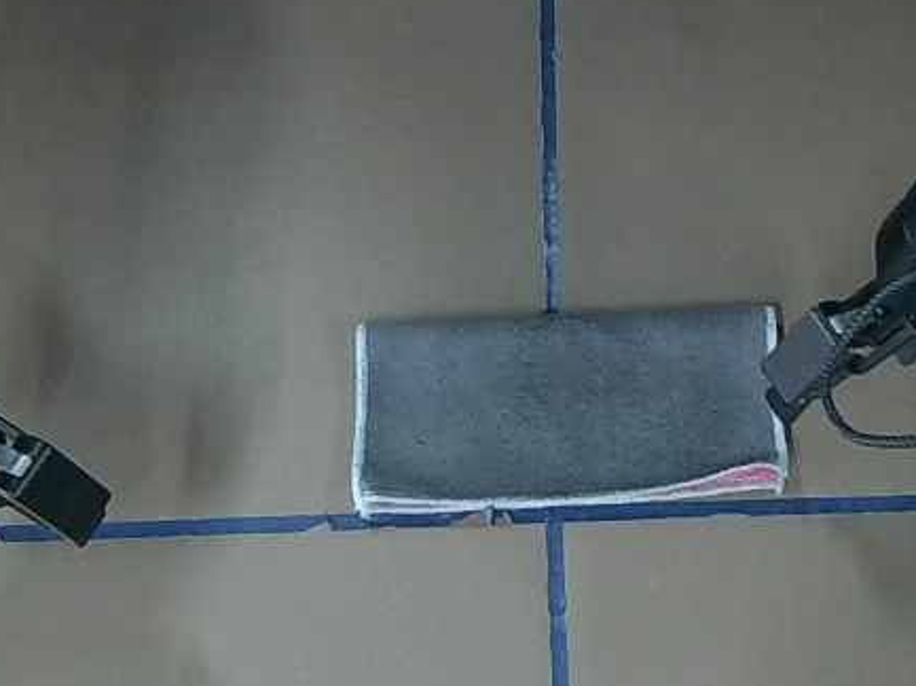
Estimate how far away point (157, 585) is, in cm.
81.0
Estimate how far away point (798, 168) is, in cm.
93.5
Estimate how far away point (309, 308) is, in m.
0.880
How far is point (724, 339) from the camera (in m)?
0.872
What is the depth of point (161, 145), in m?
0.921
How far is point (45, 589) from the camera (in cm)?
80.7
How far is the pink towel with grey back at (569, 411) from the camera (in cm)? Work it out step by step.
True size ≈ 11.4 cm
Edges: (565, 316), (573, 506)
Size in pixels = √((573 - 565)² + (506 - 316)²) = 190 px
Focal length ≈ 1460 px
Distance from the camera = focal length × true size / size in pixels = 1460 × 11.4 / 190 = 87.6 cm
